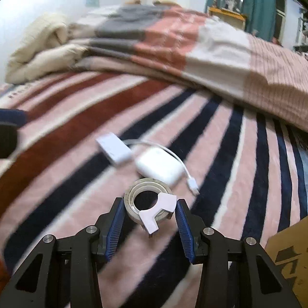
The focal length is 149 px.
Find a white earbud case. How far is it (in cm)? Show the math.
Location: (160, 166)
Edges: (139, 155), (180, 178)
Size in the image = √((180 - 139)² + (178 - 155)²) = 47 px
True size ≈ 5.5 cm
Depth = focal length · true size / size in the image = 149 · 5.5 / 47 = 17.4 cm
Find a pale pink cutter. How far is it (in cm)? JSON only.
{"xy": [166, 202], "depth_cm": 10.8}
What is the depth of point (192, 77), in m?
0.324
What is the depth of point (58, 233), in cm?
12.2
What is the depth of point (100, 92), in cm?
30.1
